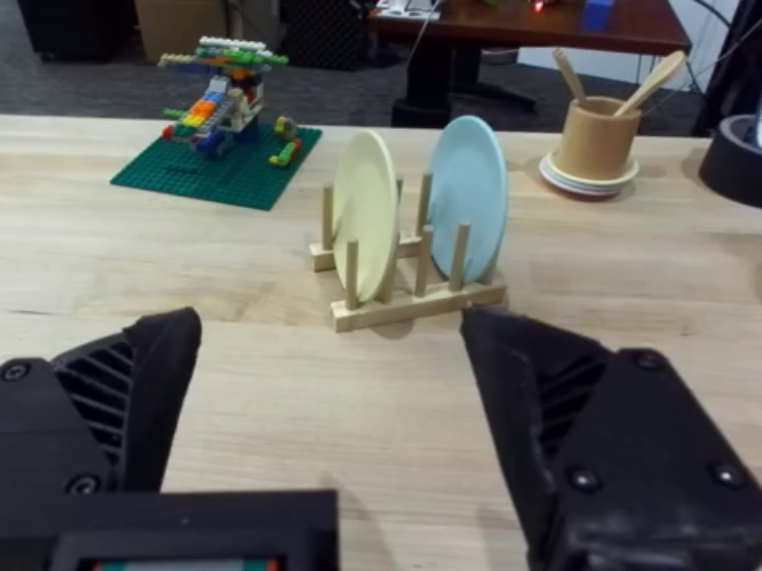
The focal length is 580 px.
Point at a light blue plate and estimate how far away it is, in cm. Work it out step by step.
Location: (467, 194)
Edges: (467, 116), (467, 283)
Size in the image = 283 − 116 = 167 px
Real size ≈ 11.1 cm
Depth = focal length × real size ÷ size in the image = 580 × 11.1 ÷ 167 = 38.6 cm
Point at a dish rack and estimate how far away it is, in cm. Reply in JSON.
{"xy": [418, 297], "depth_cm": 40.4}
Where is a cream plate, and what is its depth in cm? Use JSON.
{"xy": [365, 194], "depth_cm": 38.4}
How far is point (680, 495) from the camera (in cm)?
10.3
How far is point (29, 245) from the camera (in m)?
0.474
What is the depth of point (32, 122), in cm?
64.7
